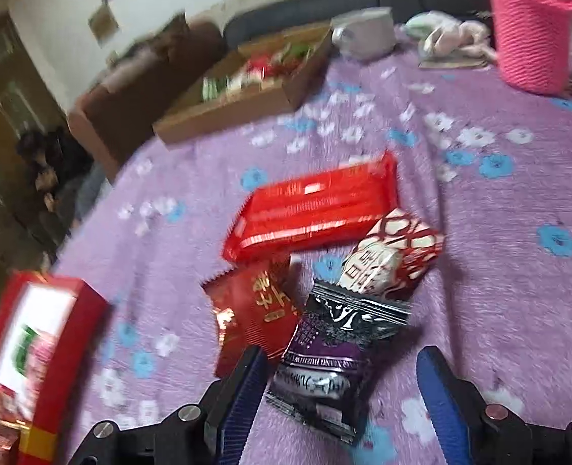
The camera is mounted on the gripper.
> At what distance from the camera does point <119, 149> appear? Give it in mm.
1171 mm.
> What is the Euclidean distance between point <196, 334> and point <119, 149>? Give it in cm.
127.2 cm.
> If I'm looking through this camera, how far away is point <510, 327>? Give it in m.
0.102 m.
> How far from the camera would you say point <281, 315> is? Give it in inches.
5.0 in.
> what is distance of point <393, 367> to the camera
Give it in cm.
11.4 cm.
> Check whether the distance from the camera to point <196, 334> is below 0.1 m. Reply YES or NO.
NO.
